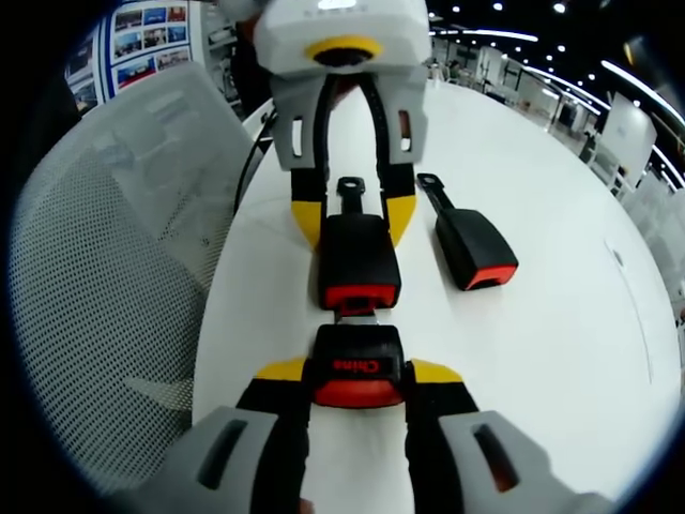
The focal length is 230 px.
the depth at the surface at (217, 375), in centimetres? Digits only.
12.0

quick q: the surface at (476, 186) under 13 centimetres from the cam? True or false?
false

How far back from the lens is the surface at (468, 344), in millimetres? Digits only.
135

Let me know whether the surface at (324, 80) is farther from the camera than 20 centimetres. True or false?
false

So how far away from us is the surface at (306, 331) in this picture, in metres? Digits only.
0.143

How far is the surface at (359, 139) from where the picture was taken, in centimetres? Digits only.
31.7

